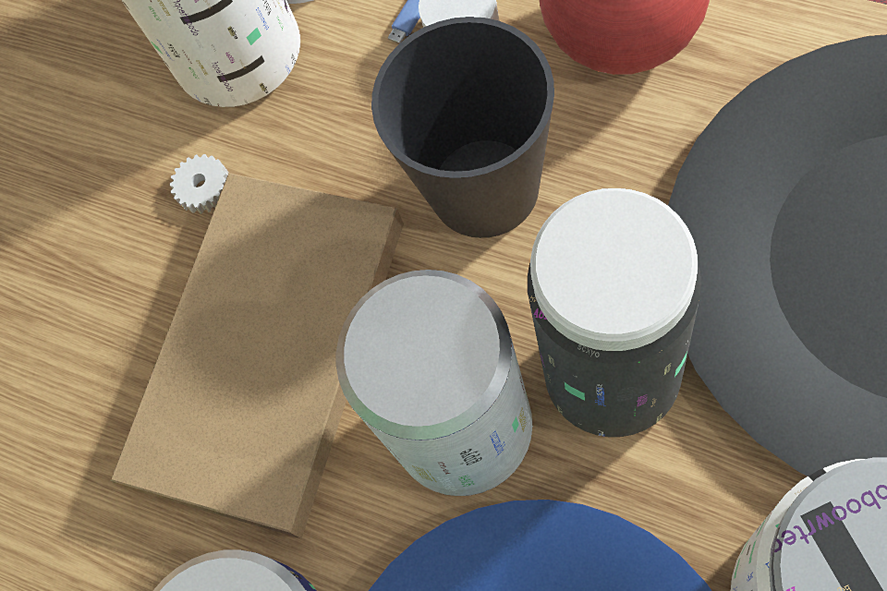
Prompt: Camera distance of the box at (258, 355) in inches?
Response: roughly 20.4 in

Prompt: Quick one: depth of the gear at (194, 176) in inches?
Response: roughly 22.6 in

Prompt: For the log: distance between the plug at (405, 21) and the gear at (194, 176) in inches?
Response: roughly 5.5 in

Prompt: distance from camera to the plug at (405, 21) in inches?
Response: roughly 23.2 in

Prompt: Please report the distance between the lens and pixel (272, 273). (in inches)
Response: roughly 21.0 in

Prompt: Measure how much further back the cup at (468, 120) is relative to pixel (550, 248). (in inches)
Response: roughly 6.3 in

